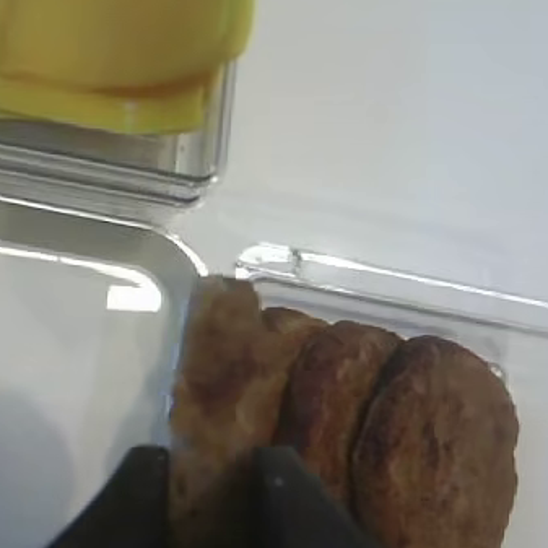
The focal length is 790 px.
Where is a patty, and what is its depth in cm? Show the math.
Position in the image: (334, 373)
Opposite edges: (287, 393), (361, 417)
Size in the image = √((361 − 287)² + (417 − 393)²) = 78 px
Physical size ≈ 2.5 cm
Distance = focal length × physical size / size in the image = 790 × 2.5 / 78 = 25.3 cm
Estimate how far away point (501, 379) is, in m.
0.32
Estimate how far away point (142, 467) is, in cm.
10.8
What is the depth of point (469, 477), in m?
0.28
